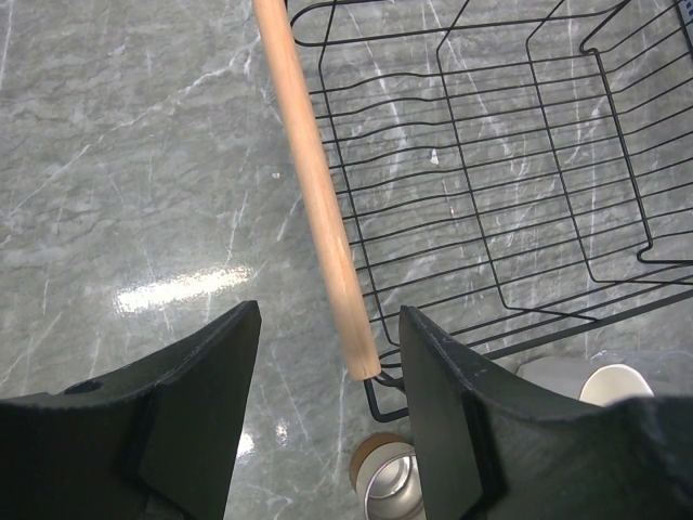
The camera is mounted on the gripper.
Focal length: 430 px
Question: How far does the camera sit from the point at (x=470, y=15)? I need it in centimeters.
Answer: Roughly 50.4 cm.

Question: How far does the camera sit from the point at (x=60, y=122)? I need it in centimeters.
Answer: Roughly 39.4 cm.

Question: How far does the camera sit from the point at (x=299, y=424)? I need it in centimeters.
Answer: Roughly 41.3 cm.

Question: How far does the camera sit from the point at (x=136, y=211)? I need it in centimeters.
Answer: Roughly 40.0 cm.

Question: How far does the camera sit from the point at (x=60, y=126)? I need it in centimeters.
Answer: Roughly 39.3 cm.

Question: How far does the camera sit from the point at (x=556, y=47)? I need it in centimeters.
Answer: Roughly 52.7 cm.

